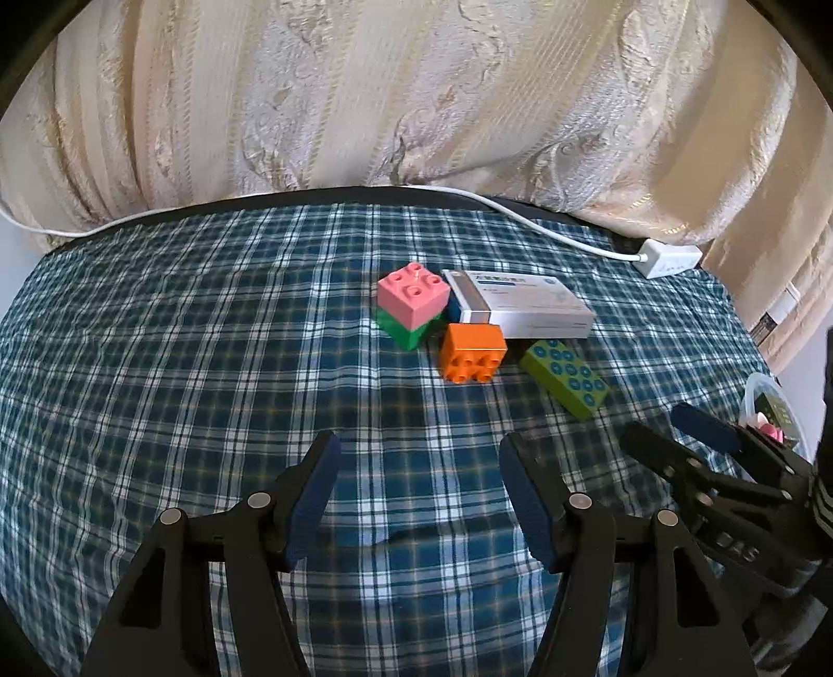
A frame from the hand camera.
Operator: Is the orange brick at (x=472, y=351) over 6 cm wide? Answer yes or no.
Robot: No.
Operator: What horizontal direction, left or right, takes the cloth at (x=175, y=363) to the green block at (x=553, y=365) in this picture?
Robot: Right.
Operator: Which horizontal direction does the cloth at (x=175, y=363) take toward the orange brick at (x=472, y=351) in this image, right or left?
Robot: Right.
